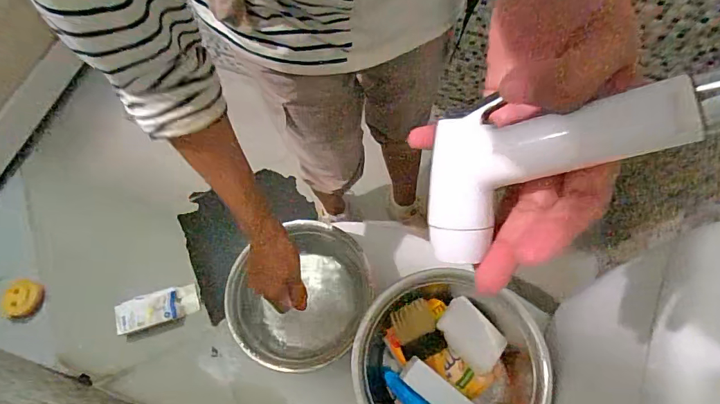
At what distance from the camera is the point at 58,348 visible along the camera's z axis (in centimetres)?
112.8

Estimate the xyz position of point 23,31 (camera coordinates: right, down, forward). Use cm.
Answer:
(-103.6, -52.6, 133.9)

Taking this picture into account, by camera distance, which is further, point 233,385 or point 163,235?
point 163,235

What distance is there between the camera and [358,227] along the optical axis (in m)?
0.803

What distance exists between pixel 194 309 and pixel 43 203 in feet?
1.823

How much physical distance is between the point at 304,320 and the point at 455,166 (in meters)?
0.556

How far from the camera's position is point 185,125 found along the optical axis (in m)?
0.422

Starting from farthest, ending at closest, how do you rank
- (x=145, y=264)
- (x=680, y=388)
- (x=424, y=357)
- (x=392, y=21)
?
(x=145, y=264), (x=424, y=357), (x=392, y=21), (x=680, y=388)

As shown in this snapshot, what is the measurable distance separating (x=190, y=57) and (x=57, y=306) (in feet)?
3.572

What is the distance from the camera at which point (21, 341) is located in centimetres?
111.6

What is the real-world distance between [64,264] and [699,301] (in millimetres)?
1420

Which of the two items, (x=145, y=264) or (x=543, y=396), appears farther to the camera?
(x=145, y=264)

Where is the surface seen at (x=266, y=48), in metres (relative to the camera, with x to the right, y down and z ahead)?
(-0.117, -0.192, 0.541)

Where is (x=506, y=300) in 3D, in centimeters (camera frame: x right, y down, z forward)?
(21.8, 14.7, 64.7)

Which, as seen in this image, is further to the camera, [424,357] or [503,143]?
[424,357]

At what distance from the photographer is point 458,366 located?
666 millimetres

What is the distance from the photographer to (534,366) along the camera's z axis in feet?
2.030

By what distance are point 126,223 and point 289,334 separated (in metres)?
0.976

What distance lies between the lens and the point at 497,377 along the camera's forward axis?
65.8 centimetres

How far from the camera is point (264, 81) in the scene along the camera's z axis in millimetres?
603

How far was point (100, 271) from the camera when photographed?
1300mm

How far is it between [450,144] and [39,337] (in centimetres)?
132.4

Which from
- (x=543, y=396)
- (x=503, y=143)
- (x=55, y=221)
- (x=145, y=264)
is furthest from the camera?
(x=145, y=264)
